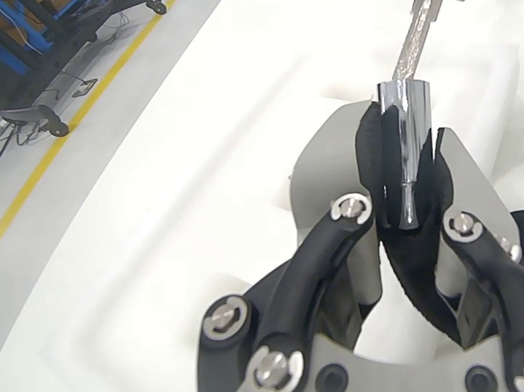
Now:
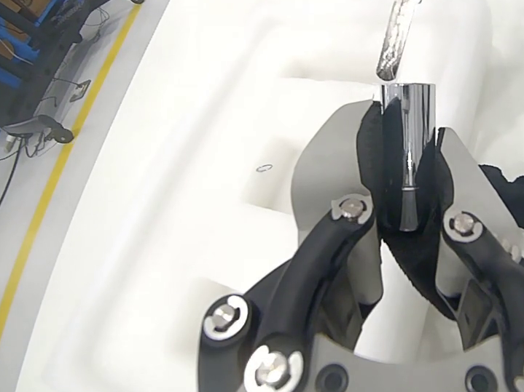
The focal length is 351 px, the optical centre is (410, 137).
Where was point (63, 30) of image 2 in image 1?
[80, 27]
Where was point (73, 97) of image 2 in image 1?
[76, 92]
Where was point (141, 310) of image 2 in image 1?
[154, 300]
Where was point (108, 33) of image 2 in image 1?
[123, 37]
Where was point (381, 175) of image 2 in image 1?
moved
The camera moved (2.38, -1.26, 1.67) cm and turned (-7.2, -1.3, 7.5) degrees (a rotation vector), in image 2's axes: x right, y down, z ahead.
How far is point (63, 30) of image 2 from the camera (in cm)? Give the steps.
Same point in image 1: (80, 27)
Lens distortion: too large to triangulate
Estimated depth ~ 192.2 cm
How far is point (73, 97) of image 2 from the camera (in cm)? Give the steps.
Same point in image 1: (76, 92)
Lens distortion: too large to triangulate
Estimated depth ~ 178.1 cm
